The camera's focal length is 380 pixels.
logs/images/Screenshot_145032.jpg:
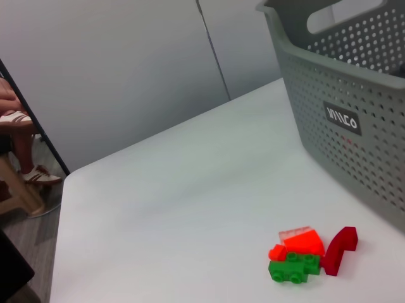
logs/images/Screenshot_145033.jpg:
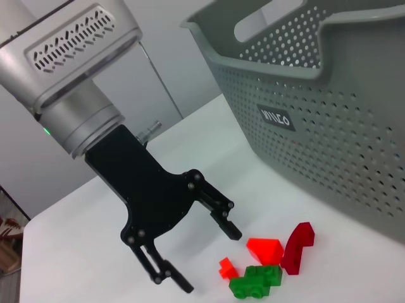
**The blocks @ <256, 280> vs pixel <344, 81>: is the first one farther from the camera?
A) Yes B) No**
A

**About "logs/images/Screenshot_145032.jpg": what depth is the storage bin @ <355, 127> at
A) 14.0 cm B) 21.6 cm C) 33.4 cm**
C

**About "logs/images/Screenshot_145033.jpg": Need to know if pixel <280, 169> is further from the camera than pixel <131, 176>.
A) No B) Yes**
B

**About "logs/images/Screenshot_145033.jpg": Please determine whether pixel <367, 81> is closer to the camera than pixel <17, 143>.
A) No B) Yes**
B

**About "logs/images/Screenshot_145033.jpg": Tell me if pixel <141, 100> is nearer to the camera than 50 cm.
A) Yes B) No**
B

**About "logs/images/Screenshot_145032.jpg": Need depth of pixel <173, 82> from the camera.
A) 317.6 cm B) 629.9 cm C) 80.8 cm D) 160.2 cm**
C

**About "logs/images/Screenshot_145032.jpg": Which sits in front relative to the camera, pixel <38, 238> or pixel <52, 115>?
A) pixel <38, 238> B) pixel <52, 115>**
B

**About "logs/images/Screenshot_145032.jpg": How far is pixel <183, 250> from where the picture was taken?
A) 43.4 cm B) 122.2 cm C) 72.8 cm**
A

